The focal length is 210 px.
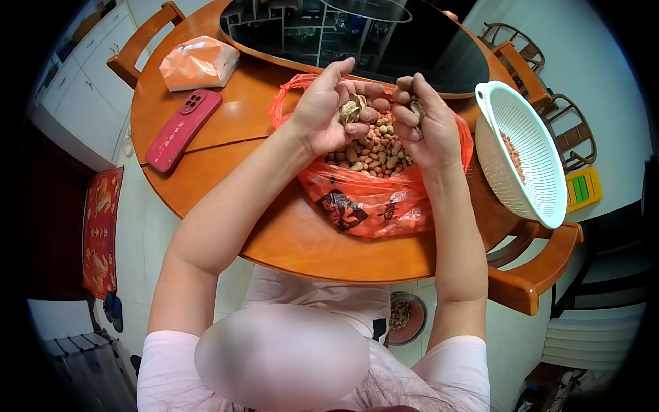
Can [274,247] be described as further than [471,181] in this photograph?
No

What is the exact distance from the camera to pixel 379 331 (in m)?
0.430

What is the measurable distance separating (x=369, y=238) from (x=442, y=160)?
0.464 ft

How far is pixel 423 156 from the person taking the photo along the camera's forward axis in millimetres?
222

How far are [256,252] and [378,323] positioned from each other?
0.368 meters

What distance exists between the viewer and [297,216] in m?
0.278

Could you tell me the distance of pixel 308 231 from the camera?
0.276 meters

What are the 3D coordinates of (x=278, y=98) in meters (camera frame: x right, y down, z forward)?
(-0.078, -0.149, 0.249)

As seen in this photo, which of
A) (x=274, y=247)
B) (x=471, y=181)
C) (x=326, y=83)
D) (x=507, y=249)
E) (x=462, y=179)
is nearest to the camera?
(x=326, y=83)

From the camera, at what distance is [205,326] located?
179mm

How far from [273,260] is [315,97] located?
0.201 m

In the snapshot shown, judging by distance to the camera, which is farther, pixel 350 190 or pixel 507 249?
pixel 507 249

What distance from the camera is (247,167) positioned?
201 millimetres

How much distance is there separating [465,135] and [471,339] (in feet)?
0.916

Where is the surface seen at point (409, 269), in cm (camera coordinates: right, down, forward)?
(10.4, 8.6, 27.8)

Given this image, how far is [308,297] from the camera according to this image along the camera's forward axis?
49.8 centimetres

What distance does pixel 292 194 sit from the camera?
281 mm

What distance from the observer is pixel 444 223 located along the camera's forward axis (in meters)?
0.235

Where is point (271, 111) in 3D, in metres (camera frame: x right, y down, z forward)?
(-0.086, -0.131, 0.251)

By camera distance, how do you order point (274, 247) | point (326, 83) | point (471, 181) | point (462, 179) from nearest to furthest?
1. point (326, 83)
2. point (462, 179)
3. point (274, 247)
4. point (471, 181)

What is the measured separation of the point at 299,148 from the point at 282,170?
29 mm

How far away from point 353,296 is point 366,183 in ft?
1.215
